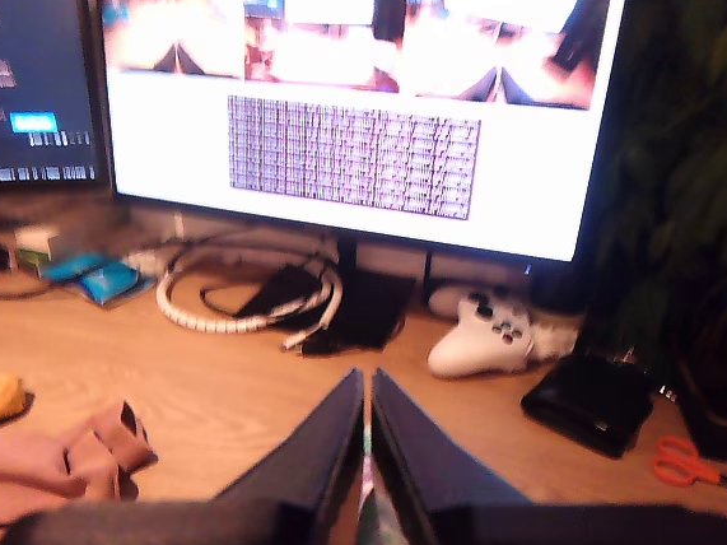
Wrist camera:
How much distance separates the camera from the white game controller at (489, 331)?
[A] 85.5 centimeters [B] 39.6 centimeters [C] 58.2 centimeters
C
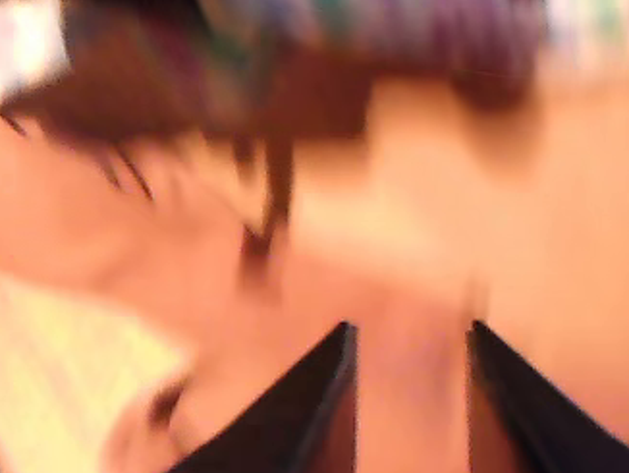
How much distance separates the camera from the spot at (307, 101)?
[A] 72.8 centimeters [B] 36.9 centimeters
B
